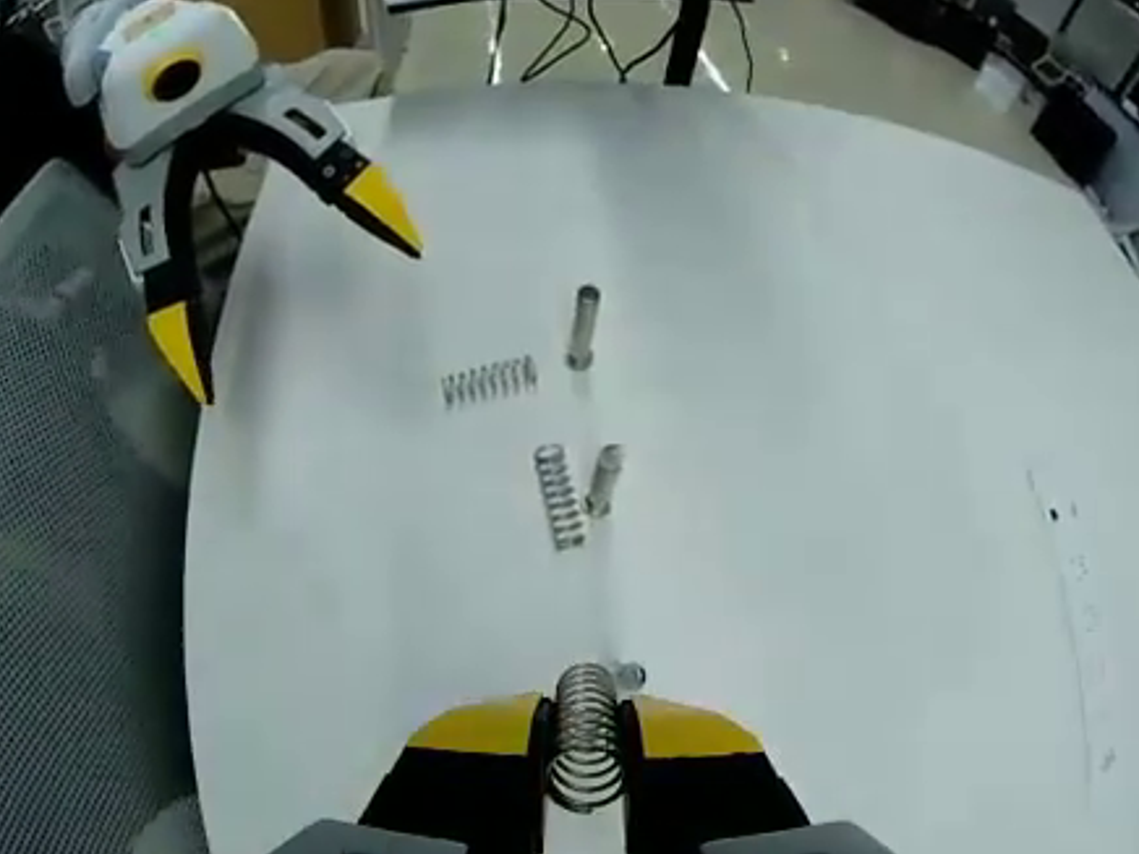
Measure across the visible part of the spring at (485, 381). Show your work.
Physical size ≈ 5.3 cm
Opposite edges: (444, 391), (535, 371)
Size in the image = √((535 − 444)² + (391 − 371)²) = 93 px
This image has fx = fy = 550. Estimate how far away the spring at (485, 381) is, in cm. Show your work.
Depth = focal length × physical size / size in the image = 550 × 5.3 / 93 = 31.3 cm
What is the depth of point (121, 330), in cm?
24.7
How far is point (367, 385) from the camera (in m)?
0.30
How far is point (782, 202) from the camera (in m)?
0.40
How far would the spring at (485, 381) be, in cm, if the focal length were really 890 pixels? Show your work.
Depth = focal length × physical size / size in the image = 890 × 5.3 / 93 = 50.7 cm
